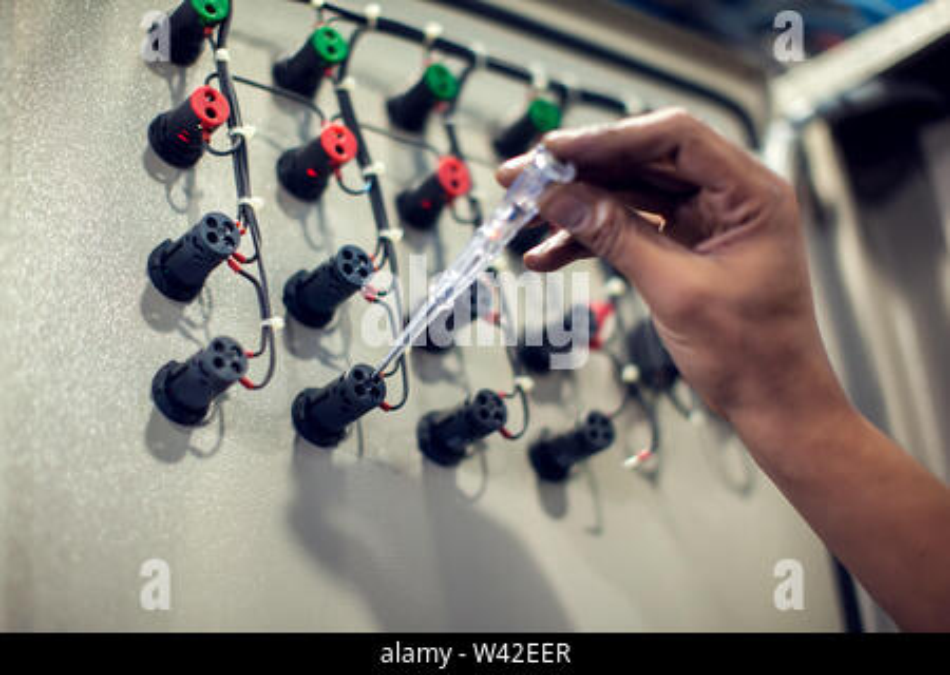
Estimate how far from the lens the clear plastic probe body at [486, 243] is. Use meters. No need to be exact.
Its depth is about 0.59 m.
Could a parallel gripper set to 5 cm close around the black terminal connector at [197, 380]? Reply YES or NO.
YES
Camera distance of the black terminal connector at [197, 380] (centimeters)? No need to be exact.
Estimated at 59 cm.
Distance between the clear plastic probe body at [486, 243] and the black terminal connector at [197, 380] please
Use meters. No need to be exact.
approx 0.15 m
